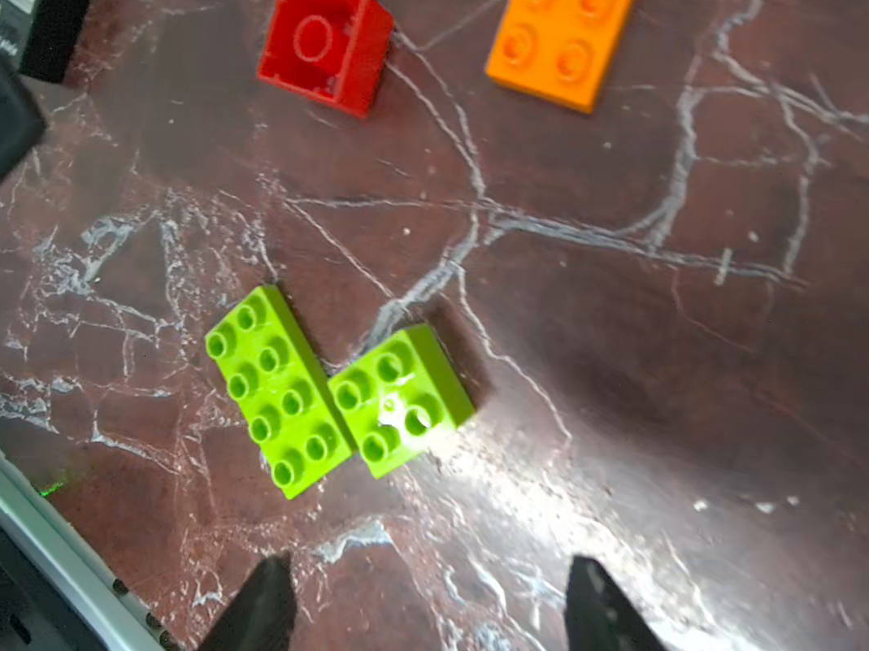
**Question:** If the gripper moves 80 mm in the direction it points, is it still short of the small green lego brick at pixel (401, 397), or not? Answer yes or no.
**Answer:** No

